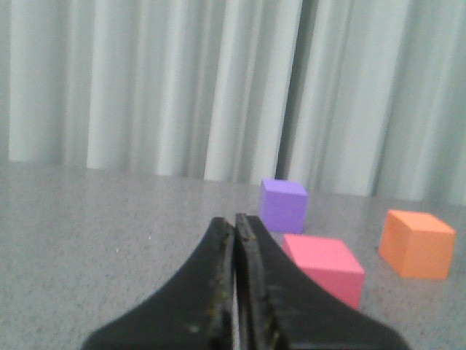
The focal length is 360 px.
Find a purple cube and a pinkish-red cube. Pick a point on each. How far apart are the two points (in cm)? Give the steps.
Purple cube: pixel (283, 206), depth ≈ 50.8 cm
Pinkish-red cube: pixel (325, 267), depth ≈ 30.3 cm
Difference across the image ≈ 2.5 cm
Depth difference = 50.8 - 30.3 = 20.5 cm
Distance = √(difference across the image² + depth difference²) = √(2.5² + 20.5²) = 20.7 cm
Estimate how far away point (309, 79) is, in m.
0.707
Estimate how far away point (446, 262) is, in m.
0.438
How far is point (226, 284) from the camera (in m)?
0.077
